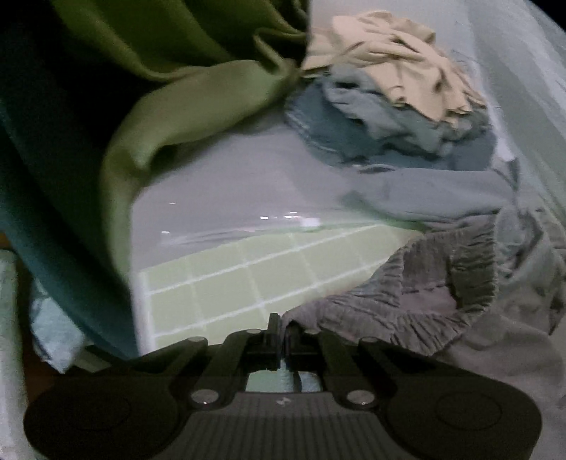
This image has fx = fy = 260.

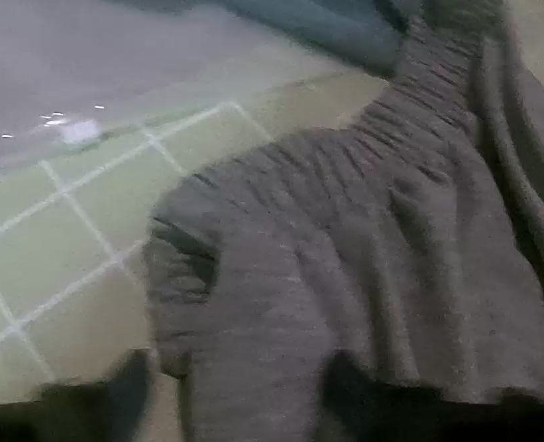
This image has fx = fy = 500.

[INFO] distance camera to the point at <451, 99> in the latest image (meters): 0.262
